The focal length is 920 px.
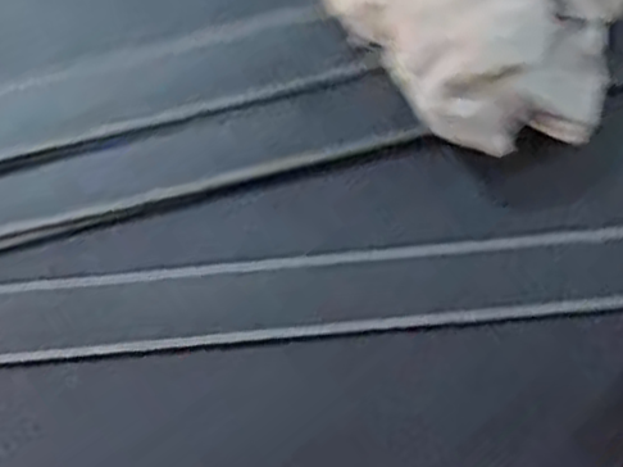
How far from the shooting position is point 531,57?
342 mm

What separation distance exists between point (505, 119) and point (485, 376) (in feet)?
0.350

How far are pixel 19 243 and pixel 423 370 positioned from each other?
0.179m

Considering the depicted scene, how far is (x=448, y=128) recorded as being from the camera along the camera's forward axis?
0.348m

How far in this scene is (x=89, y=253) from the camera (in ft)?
1.318

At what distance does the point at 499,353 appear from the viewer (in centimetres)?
37.7

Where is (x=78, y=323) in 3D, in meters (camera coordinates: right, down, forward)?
(-0.095, 0.037, 0.399)

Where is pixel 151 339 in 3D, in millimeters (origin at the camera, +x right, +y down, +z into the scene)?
(-65, 43, 397)

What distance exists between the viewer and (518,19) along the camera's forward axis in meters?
0.333

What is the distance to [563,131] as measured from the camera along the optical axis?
360mm

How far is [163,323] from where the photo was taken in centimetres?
39.5

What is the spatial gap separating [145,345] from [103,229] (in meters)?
0.053

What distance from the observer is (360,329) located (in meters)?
0.386

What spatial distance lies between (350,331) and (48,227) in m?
0.137

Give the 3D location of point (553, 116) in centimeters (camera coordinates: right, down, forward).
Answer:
(9.6, -4.6, 35.6)

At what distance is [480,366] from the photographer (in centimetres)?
37.9
